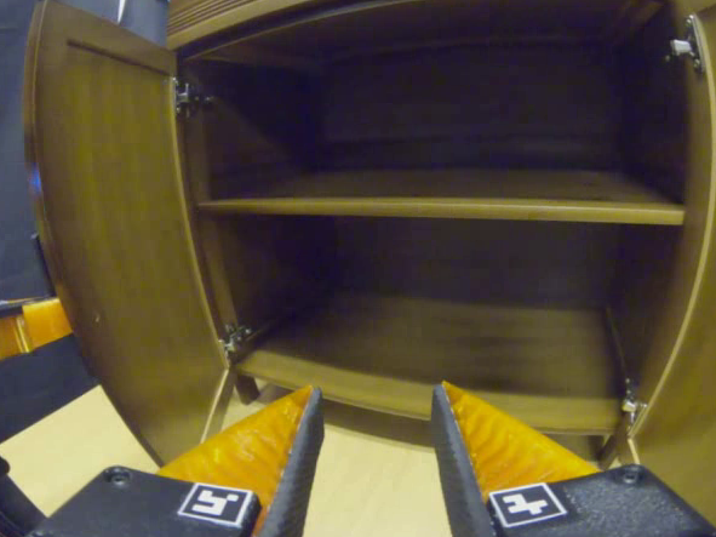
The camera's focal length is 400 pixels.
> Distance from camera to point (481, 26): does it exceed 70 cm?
no
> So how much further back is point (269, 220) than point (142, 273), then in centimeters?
23.7 cm
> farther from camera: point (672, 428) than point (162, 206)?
no
